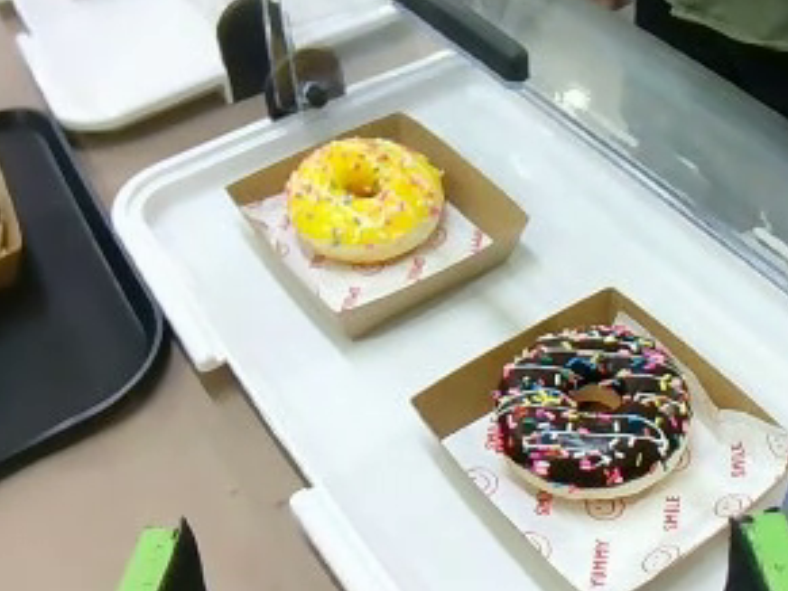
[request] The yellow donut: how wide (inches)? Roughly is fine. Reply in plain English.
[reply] The span of the yellow donut from edge to edge is 4 in.
